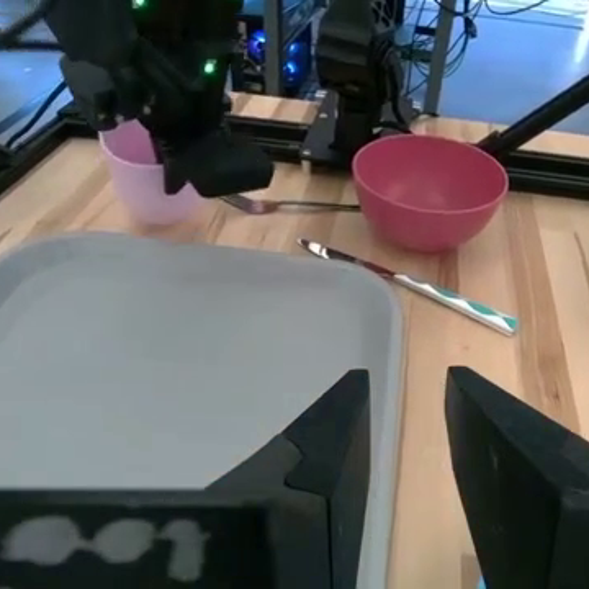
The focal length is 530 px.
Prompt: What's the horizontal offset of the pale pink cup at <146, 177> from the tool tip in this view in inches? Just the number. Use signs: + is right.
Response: -8.1

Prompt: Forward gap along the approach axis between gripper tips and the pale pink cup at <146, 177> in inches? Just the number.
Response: 15.1

